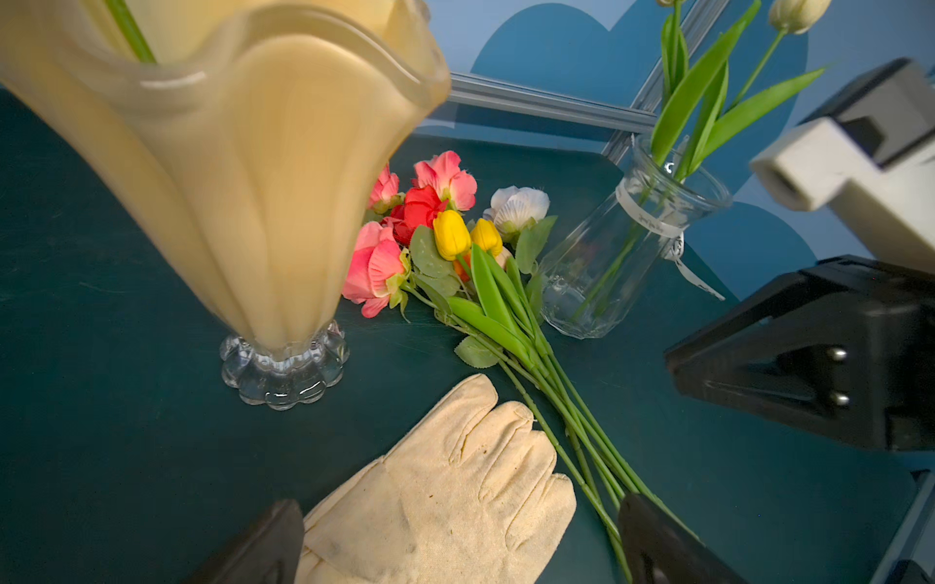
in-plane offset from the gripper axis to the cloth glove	left by 2 millimeters, down by 138 millimeters
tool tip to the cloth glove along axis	88 millimeters
